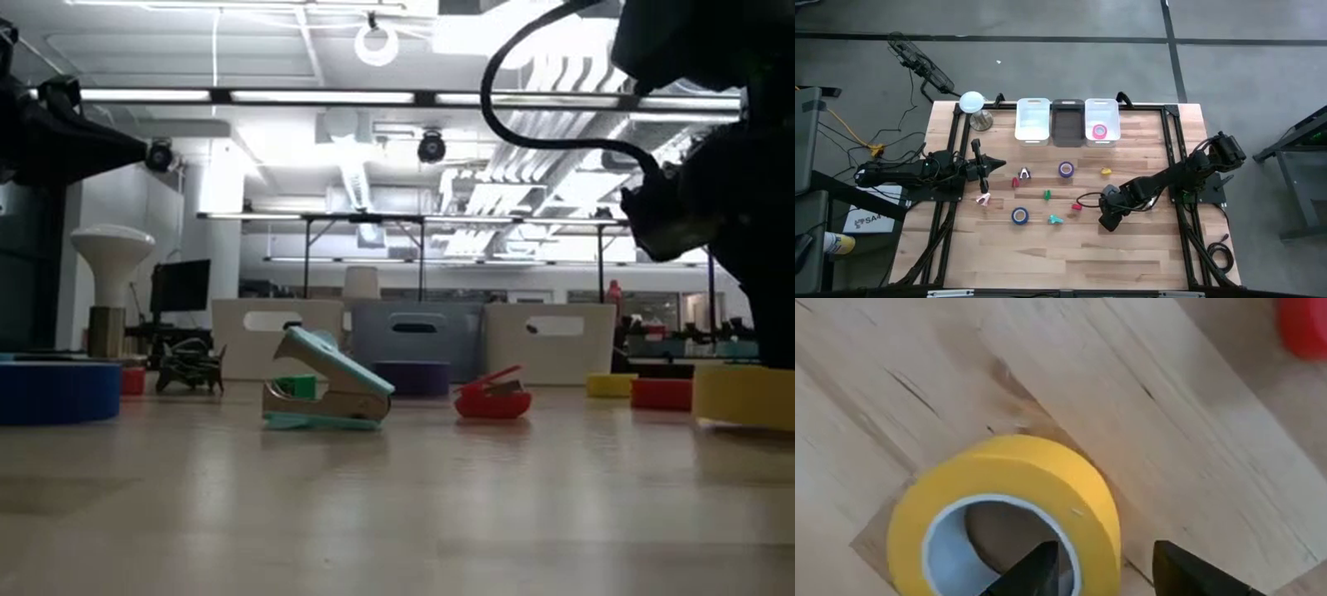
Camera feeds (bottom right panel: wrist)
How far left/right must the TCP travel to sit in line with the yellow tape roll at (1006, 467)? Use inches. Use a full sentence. The left-right offset of the yellow tape roll at (1006, 467) with respect to the end effector is 1.1 in to the left.
